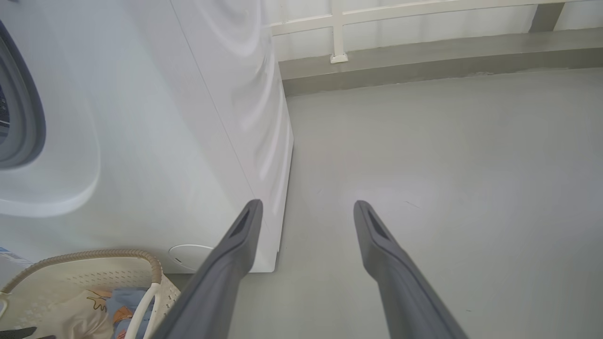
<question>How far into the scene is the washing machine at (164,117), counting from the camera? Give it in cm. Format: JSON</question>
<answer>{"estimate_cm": 19.8}</answer>
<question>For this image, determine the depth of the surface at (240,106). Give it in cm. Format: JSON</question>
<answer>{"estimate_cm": 31.2}</answer>
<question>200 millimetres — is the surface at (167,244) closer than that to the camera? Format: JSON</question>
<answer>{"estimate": false}</answer>
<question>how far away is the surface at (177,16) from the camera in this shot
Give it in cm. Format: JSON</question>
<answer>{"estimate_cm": 18.7}</answer>
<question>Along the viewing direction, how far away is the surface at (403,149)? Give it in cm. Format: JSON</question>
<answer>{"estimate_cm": 63.9}</answer>
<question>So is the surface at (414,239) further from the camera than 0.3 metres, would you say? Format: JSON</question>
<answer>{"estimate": true}</answer>
